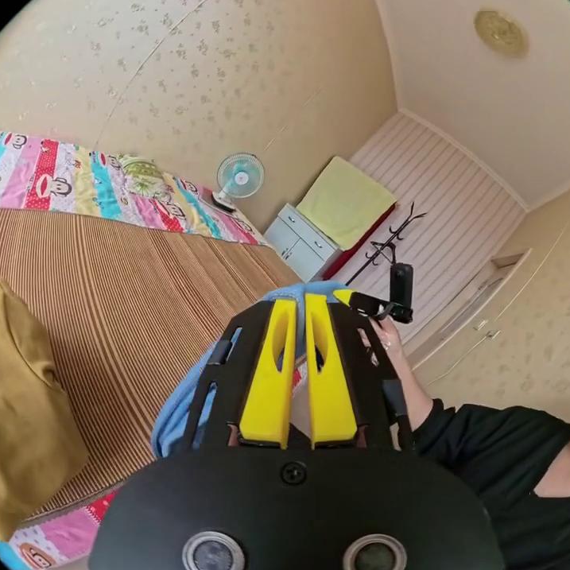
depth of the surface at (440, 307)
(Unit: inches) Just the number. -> 95.6
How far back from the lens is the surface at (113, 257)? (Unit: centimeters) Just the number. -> 62.3
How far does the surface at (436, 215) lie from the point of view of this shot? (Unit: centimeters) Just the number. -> 242.9
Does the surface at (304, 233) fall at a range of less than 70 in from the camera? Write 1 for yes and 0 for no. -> 0
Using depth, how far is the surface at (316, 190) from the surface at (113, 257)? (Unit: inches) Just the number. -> 100.6
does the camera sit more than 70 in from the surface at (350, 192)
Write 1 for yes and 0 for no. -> 1
